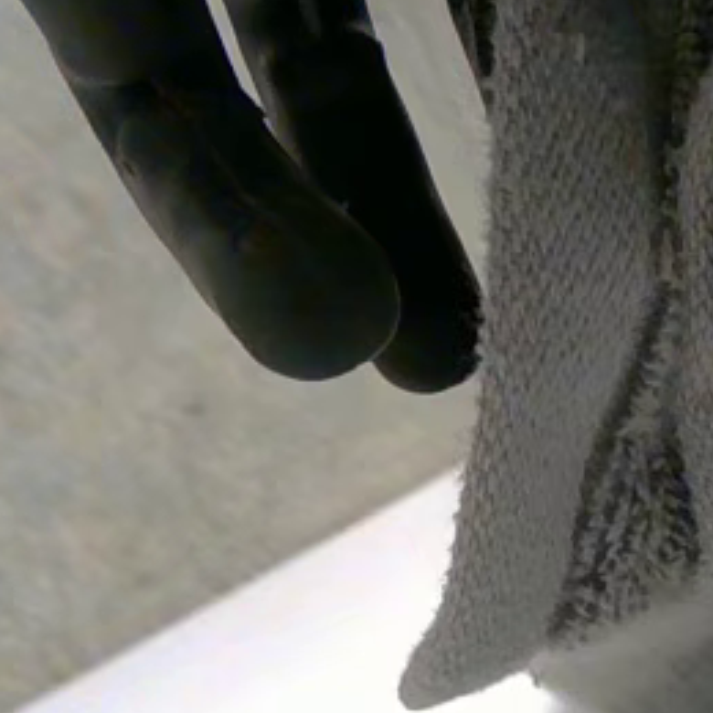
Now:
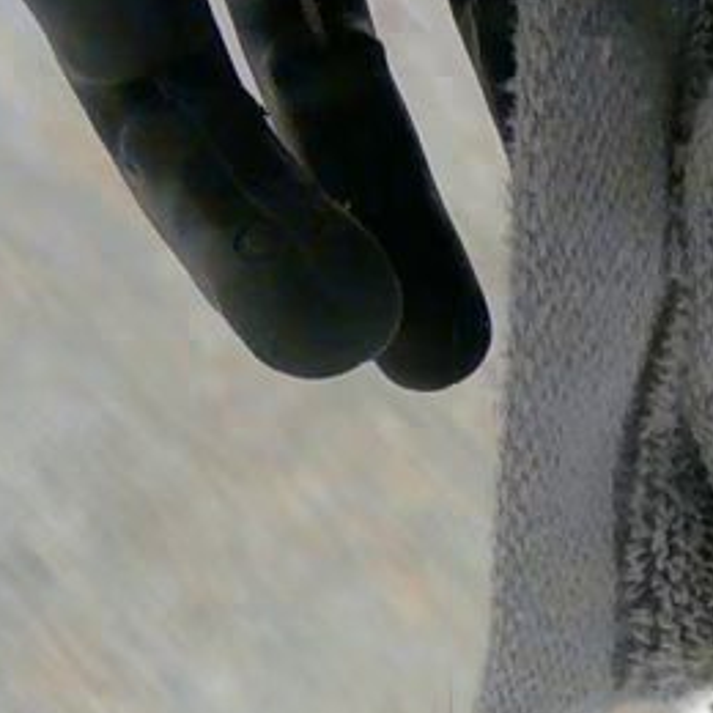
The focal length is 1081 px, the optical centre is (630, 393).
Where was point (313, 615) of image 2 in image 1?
out of view
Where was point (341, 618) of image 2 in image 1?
out of view
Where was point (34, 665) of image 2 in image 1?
out of view
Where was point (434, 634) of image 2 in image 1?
out of view
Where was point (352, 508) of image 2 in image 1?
out of view
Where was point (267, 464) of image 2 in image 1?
out of view
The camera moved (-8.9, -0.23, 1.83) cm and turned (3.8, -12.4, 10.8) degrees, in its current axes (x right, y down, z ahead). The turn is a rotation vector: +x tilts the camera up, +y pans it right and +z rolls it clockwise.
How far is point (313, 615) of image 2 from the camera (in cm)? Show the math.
Same point in image 1: out of view, so can't triangulate
Estimated depth ≈ 56.8 cm
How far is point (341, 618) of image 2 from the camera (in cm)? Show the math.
Same point in image 1: out of view, so can't triangulate
Estimated depth ≈ 57.1 cm
